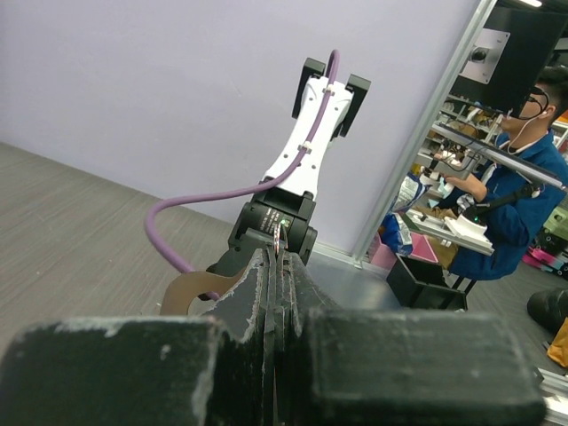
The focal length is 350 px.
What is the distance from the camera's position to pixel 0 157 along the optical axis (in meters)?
0.805

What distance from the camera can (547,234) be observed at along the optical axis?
404.6 cm

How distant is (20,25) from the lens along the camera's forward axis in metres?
0.775

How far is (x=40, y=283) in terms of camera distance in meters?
0.529

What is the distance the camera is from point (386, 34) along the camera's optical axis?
740 mm

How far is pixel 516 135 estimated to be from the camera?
4.785 feet

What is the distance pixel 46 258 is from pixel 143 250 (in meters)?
0.161

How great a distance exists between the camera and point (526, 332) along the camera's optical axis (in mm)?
2698

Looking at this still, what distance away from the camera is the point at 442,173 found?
0.977m

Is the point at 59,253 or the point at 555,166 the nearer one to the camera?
the point at 59,253

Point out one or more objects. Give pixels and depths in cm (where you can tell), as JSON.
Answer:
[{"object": "person", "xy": [508, 184], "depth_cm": 139.8}, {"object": "keyring", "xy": [281, 239]}]

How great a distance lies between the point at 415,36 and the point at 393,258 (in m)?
0.532

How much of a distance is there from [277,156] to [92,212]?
43.5 centimetres

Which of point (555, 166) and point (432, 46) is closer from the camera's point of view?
point (432, 46)

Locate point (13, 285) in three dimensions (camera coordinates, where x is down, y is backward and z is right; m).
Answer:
(0.104, -0.510, -0.402)

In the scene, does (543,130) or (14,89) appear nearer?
(14,89)

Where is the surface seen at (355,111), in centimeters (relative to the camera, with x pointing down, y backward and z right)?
(-14.3, -48.1, 9.8)

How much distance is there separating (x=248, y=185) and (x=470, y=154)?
614mm
